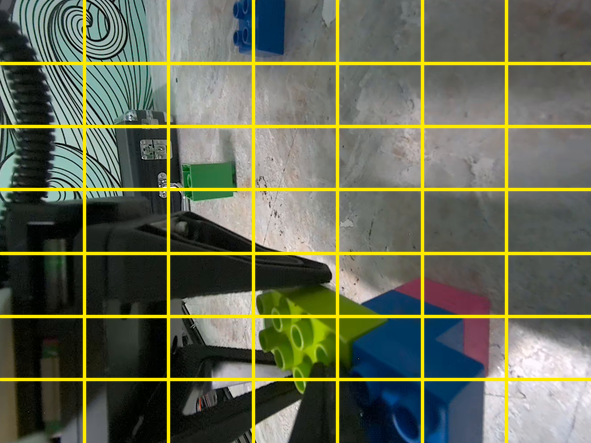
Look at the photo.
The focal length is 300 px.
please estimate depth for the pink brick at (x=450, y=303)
Around 10.9 cm.

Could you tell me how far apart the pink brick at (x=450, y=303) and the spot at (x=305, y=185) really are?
Around 11.6 cm.

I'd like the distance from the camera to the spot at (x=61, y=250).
Around 10.4 cm.

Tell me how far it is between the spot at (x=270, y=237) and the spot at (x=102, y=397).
Around 16.0 cm.

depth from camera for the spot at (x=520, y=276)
Around 9.9 cm.

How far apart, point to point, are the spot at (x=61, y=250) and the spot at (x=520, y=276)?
Around 15.4 cm.

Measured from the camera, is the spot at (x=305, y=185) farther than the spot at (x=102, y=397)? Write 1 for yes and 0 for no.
1

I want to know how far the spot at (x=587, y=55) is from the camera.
Around 7.7 cm.

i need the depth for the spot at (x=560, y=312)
Around 9.1 cm.

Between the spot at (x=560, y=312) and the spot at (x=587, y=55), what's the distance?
Around 7.3 cm.

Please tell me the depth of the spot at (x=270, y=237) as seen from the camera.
Around 25.3 cm.

